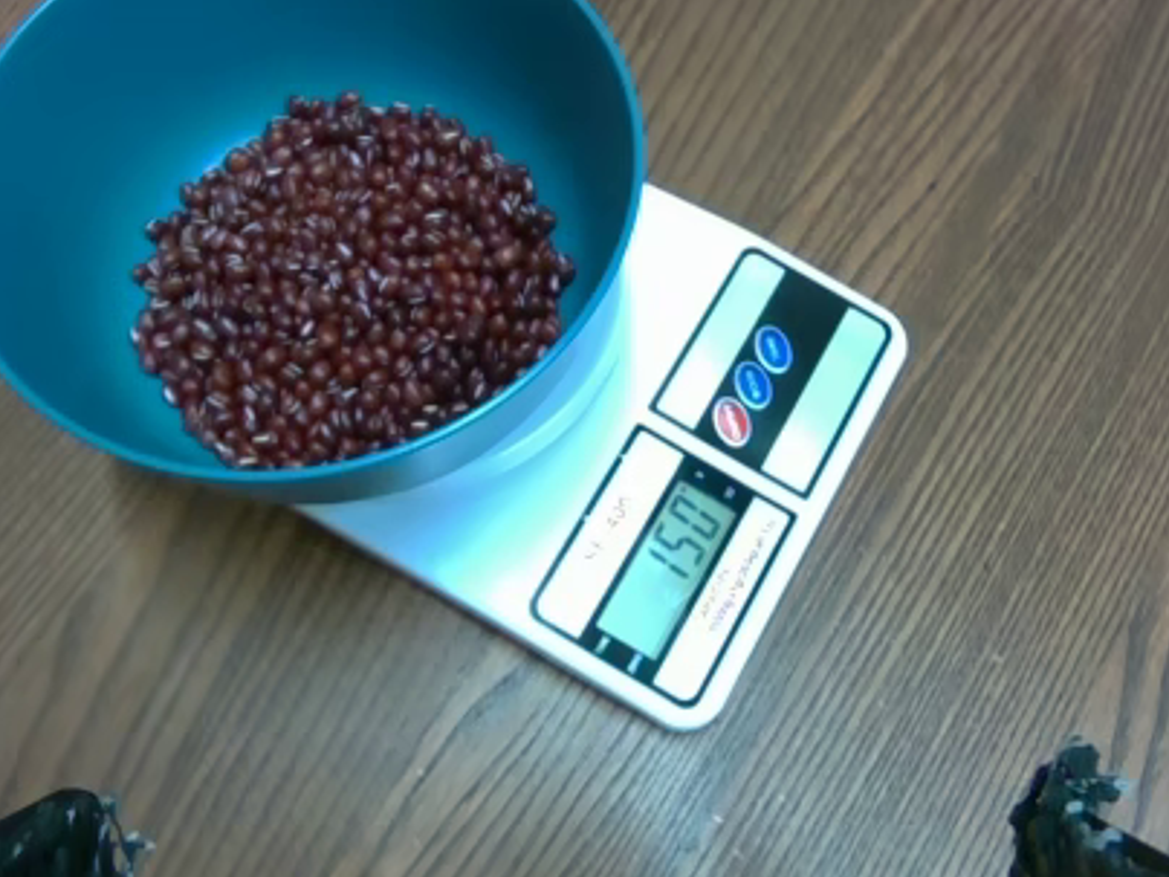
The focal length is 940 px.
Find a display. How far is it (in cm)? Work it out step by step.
Location: (684, 536)
Opposite edges: (626, 642), (707, 495)
Size in pixels = √((707 − 626)² + (642 − 495)²) = 168 px
True size ≈ 5.0 cm
Depth = focal length × true size ÷ size in pixels = 940 × 5.0 ÷ 168 = 28.0 cm
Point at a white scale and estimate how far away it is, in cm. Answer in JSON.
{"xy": [614, 536], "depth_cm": 27.7}
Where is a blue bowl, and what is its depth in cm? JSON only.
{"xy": [140, 79], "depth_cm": 26.3}
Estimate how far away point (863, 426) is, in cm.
29.3
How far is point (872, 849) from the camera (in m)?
0.27
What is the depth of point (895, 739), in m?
0.28
